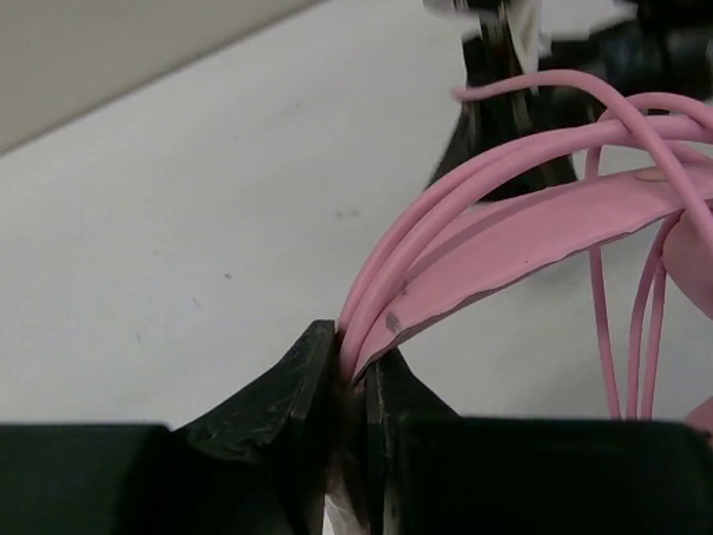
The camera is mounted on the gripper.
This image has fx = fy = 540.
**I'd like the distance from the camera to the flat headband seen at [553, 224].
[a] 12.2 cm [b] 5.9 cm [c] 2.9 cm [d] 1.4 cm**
[a]

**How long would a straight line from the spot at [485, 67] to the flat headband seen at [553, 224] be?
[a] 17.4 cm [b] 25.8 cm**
[a]

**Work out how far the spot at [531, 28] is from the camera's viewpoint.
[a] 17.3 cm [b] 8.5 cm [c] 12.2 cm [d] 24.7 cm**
[d]

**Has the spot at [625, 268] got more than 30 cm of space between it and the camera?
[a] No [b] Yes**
[b]

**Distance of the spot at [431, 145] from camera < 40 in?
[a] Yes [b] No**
[a]

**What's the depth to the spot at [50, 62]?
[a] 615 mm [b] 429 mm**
[a]

